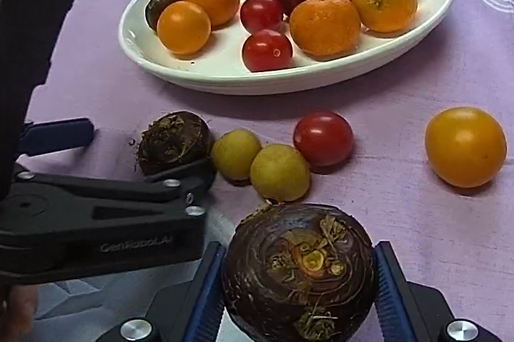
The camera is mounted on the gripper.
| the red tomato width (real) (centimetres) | 2.8 |
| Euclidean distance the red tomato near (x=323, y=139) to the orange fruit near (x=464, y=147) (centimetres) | 6.6 |
